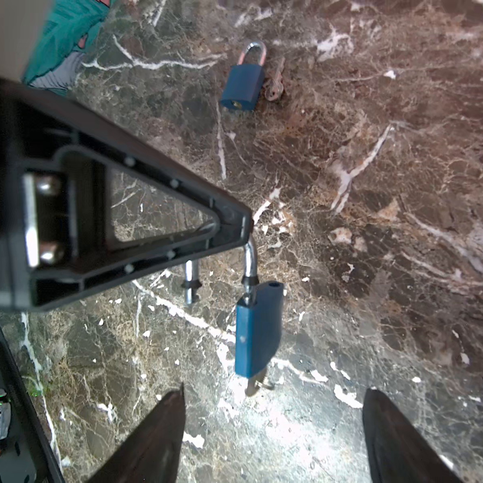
[request] Is the lock at (246, 74) right of the gripper or left of it?
[reply] From what I can see, left.
[request] Estimate the sideways and vertical offset of the blue padlock at (260, 306) from the gripper's line of sight. [m]
[reply] It needs 0.004 metres to the left and 0.009 metres up.
[request] How far must I push the gripper forward so the fingertips line up with the blue padlock at (260, 306)? [m]
[reply] About 0.041 metres along the axis.
[request] What's the distance to the lock at (246, 74) from the camera position? [m]
[reply] Estimated at 0.252 metres.
